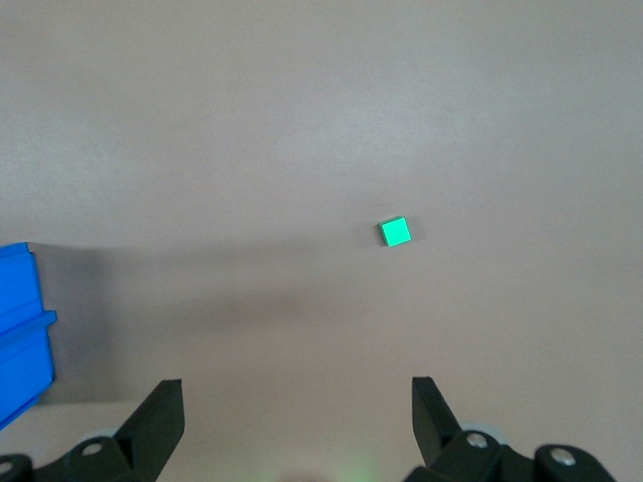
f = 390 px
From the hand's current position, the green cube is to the right.
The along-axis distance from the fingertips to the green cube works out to 42.4 centimeters.
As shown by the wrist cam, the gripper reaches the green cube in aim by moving up.
